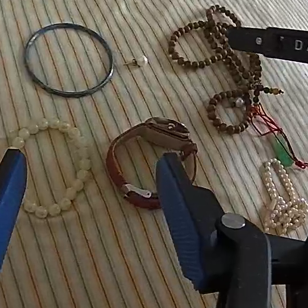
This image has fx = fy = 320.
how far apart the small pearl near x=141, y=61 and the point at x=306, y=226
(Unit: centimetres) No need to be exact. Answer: Around 20 centimetres.
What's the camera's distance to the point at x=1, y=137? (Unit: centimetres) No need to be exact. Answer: 19 centimetres, roughly.
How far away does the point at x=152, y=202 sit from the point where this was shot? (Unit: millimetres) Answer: The camera is 206 millimetres from the point at x=152, y=202.
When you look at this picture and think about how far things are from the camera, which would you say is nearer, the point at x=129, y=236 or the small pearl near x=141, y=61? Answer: Closer: the point at x=129, y=236
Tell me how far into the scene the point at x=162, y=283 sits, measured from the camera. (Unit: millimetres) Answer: The point at x=162, y=283 sits about 194 millimetres away.
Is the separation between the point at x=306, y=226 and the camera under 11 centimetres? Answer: No
